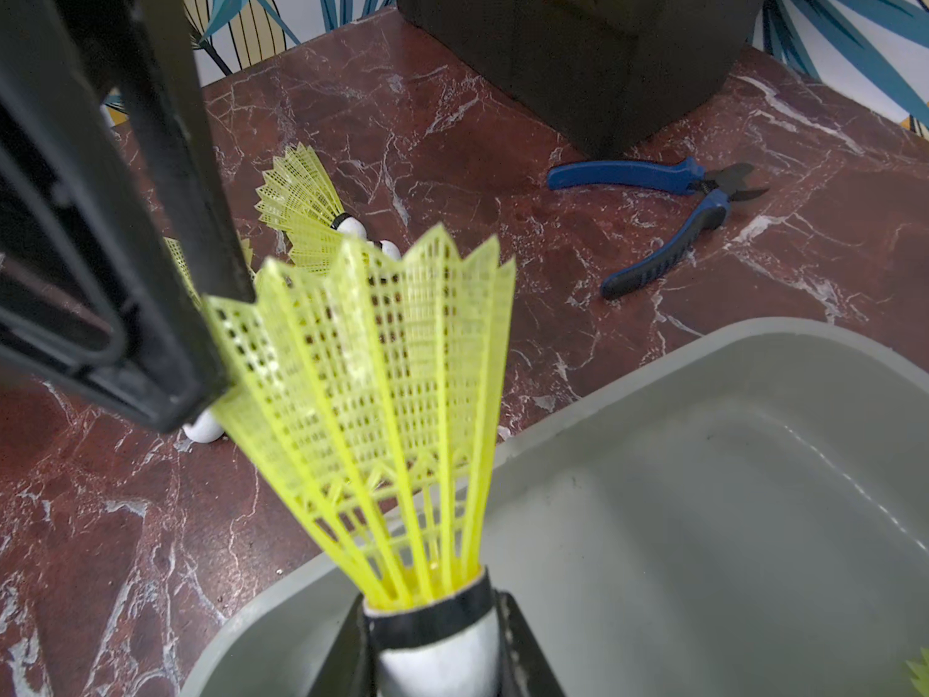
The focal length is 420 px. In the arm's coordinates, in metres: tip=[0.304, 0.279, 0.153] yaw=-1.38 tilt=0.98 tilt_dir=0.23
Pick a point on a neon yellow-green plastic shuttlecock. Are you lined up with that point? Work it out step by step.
Neon yellow-green plastic shuttlecock: at (406, 365)
Going straight down, the gripper lands at: (434, 614)
Offset right in the picture ≈ -0.003 m
Offset up in the picture ≈ 0.035 m
Picture right, in the arm's axes = (cos(yaw), sin(yaw)) = (cos(-1.38), sin(-1.38)) = (0.190, -0.982)
Picture up, in the arm's axes = (-sin(yaw), cos(yaw)) = (0.982, 0.190)
Move = offset right × picture right + offset up × picture up = -0.003 × (0.190, -0.982) + 0.035 × (0.982, 0.190) = (0.034, 0.010) m
New position = tip + move = (0.304, 0.279) + (0.034, 0.010) = (0.338, 0.289) m
Length of the move = √(0.034² + 0.010²) = 0.035 m
Lined up (within 0.02 m)? 0.035 ≥ 0.02, so no
